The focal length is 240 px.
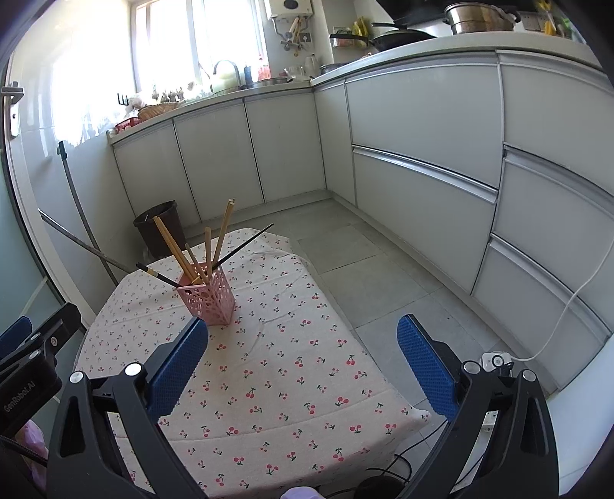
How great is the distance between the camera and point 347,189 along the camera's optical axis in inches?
46.48

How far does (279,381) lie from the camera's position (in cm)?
30.3

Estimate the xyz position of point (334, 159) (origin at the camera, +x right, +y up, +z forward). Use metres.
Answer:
(0.170, 0.513, 1.211)

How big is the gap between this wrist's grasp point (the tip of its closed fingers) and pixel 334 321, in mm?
272

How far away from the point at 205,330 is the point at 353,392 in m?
0.249

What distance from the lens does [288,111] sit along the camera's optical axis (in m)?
1.155

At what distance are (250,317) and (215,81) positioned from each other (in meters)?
1.655

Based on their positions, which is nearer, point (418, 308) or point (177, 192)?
point (418, 308)

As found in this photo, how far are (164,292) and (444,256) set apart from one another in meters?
0.800

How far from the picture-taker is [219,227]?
1387 mm

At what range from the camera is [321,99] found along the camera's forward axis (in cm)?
108.2

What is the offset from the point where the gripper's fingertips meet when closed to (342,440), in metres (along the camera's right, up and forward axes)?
(0.046, -0.188, 0.088)

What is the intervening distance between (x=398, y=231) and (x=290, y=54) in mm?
1616

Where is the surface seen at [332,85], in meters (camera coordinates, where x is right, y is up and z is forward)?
(0.139, 0.807, 0.918)

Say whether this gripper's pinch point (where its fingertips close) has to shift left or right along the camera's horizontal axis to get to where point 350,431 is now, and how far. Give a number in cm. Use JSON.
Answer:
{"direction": "right", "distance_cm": 5.6}

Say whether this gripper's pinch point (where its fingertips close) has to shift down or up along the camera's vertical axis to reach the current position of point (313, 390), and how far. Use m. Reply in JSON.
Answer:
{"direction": "down", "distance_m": 0.149}

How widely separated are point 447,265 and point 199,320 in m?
0.745

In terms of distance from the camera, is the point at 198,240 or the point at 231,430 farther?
the point at 198,240

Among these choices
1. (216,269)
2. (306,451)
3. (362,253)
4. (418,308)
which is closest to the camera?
(306,451)

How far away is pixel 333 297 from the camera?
79.8 cm

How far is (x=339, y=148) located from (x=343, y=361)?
3.497 ft

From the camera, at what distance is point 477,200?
0.460 meters

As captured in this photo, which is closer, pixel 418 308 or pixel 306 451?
pixel 306 451

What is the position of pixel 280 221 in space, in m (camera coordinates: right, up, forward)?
(-0.130, 0.189, 1.369)

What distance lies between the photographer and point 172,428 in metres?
0.235

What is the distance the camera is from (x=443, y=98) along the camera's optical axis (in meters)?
0.426

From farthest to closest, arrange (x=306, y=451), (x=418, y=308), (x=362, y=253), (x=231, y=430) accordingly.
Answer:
(x=362, y=253)
(x=418, y=308)
(x=231, y=430)
(x=306, y=451)
